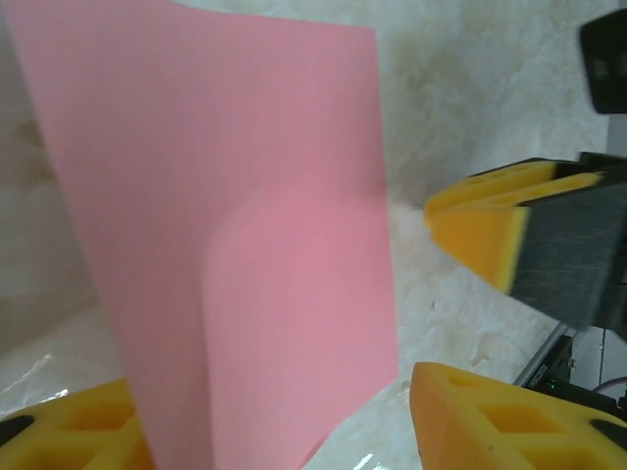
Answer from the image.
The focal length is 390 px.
**Next: the surface at (545, 133) or the surface at (176, 55), which is closer to the camera? Reply in plain English.**
Pretty sure it's the surface at (176, 55).

**Next: the surface at (565, 98) or the surface at (122, 389), which is closer to the camera? Reply in plain English.**
Pretty sure it's the surface at (122, 389).

**Next: the surface at (523, 43) or the surface at (621, 252), which is closer to the camera? Reply in plain English.**
Pretty sure it's the surface at (621, 252).

